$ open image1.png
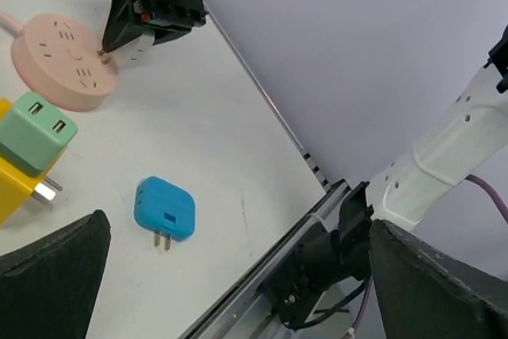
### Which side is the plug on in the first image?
left

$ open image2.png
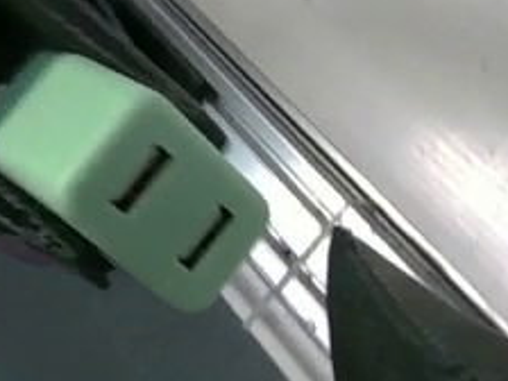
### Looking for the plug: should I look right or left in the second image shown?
left

